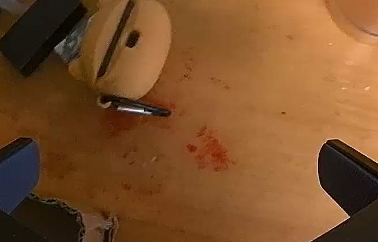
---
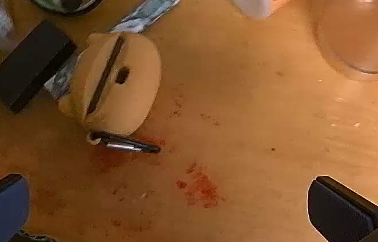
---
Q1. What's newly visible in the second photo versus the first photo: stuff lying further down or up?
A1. up

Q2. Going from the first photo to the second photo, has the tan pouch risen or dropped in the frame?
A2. dropped

